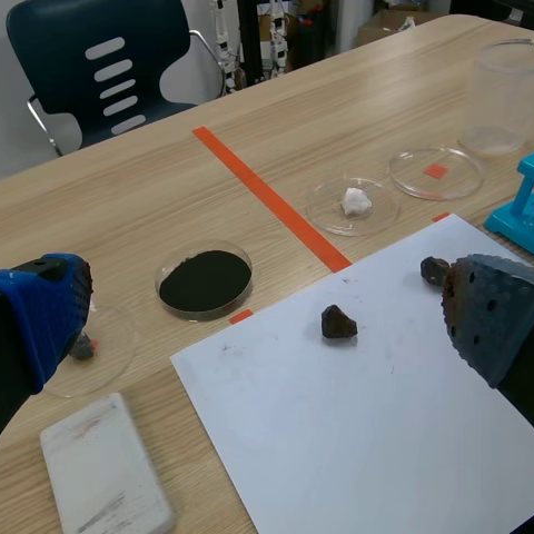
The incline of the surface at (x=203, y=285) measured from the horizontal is 3 deg.
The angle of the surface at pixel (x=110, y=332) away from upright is 89 deg.
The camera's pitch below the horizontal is 45 deg.
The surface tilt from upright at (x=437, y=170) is 90 deg.
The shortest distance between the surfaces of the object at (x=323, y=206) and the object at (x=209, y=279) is 8 cm.
